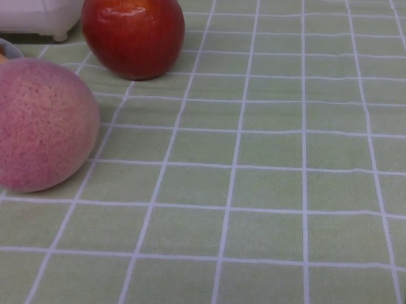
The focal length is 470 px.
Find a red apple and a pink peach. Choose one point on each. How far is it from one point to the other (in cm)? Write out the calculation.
Red apple: pixel (133, 26), depth ≈ 35.2 cm
Pink peach: pixel (30, 124), depth ≈ 26.2 cm
Gap across the image ≈ 8.9 cm
Depth gap = 35.2 - 26.2 = 9.0 cm
Straight-line distance = √(gap across the image² + depth gap²) = √(8.9² + 9.0²) = 12.7 cm
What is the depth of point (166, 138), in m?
0.344
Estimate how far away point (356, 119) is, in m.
0.359
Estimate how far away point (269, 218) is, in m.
0.286
